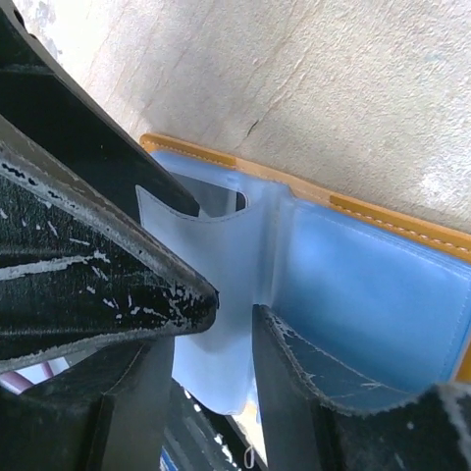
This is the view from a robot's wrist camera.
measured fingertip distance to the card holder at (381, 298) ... 5.9 cm.
